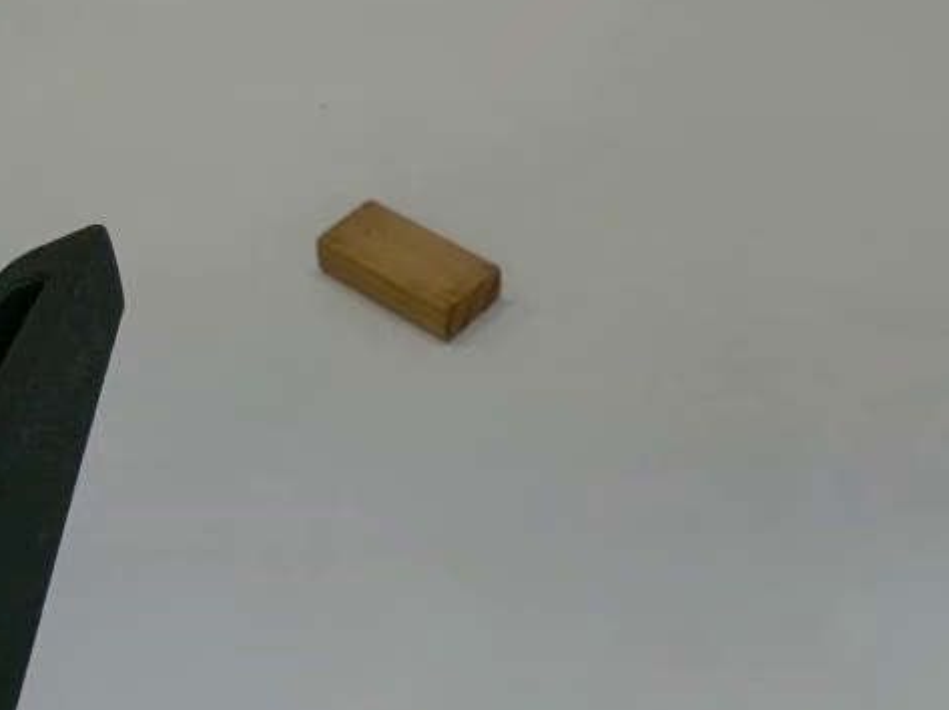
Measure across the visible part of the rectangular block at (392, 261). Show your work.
Actual size ≈ 6.1 cm
Endpoints: (331, 227), (484, 312)
Apparent size = √((484 - 331)² + (312 - 227)²) = 175 px
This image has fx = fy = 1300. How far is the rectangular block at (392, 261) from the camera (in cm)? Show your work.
Distance from the camera = focal length × actual size / apparent size = 1300 × 6.1 / 175 = 45.3 cm
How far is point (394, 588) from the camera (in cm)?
35.6
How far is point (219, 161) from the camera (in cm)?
50.4
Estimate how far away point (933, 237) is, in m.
0.472
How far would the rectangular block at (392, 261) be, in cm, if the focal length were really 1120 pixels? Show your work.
Distance from the camera = focal length × actual size / apparent size = 1120 × 6.1 / 175 = 39.0 cm
